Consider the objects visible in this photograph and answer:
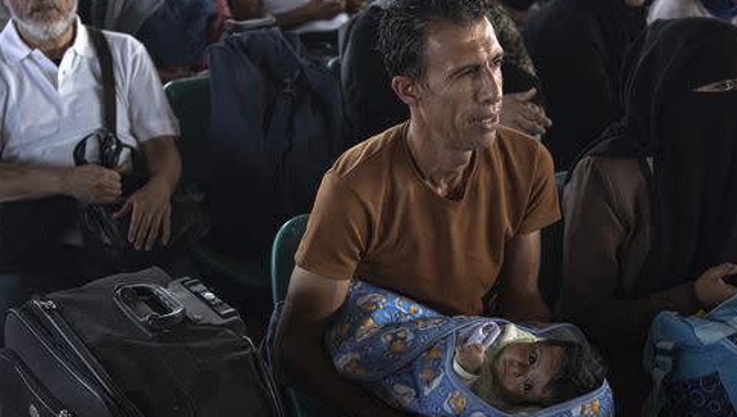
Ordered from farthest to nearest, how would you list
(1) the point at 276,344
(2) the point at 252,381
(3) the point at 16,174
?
1. (3) the point at 16,174
2. (1) the point at 276,344
3. (2) the point at 252,381

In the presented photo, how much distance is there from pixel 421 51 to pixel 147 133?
50.2 inches

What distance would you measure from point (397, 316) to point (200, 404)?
1.44 feet

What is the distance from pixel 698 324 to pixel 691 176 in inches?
15.7

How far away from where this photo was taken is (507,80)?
3222 millimetres

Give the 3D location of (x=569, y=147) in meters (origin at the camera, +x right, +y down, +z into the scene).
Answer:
(0.67, -0.20, 3.55)

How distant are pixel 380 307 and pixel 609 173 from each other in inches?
24.7

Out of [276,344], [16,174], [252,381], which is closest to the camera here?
[252,381]

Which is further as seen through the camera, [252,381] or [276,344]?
[276,344]

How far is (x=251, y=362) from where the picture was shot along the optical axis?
175 centimetres

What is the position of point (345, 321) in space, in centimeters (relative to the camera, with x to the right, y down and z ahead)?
(-4, 21, 201)

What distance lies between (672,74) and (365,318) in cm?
86

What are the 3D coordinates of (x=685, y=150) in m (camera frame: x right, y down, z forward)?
(0.68, -0.12, 2.27)

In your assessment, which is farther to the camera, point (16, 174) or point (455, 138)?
point (16, 174)

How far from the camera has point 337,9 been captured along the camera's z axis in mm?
4795

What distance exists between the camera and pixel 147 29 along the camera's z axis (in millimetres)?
4362

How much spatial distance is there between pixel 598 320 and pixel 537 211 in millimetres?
263

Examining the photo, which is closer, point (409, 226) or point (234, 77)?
point (409, 226)

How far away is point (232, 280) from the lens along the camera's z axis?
3.10m

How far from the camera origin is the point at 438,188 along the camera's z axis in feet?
7.11

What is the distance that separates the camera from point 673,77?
225 centimetres

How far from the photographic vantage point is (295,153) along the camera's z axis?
3.07 metres

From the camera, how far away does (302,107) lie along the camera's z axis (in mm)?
3068
